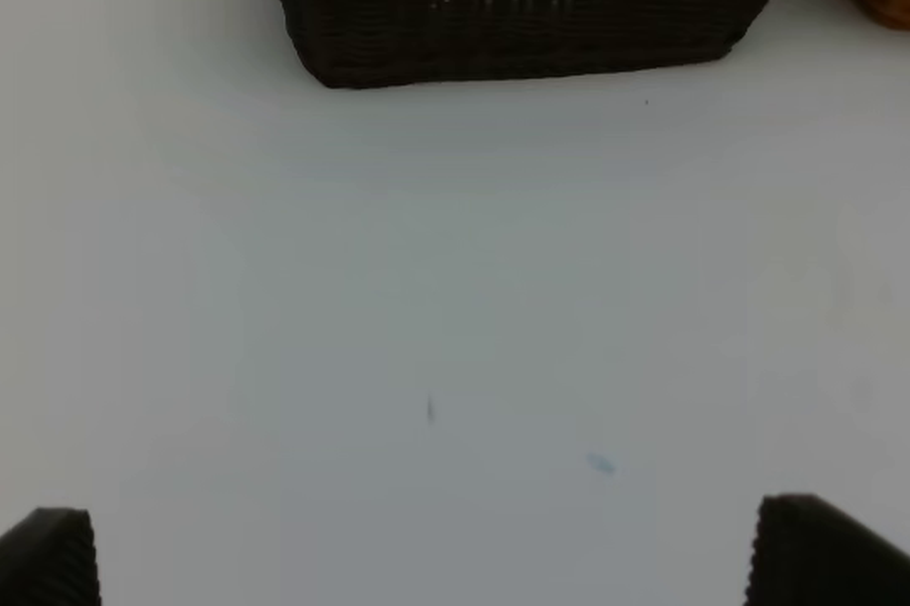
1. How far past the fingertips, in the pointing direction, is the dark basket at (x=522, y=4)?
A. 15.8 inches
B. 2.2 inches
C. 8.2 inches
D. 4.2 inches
A
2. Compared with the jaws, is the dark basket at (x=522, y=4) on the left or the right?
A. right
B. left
A
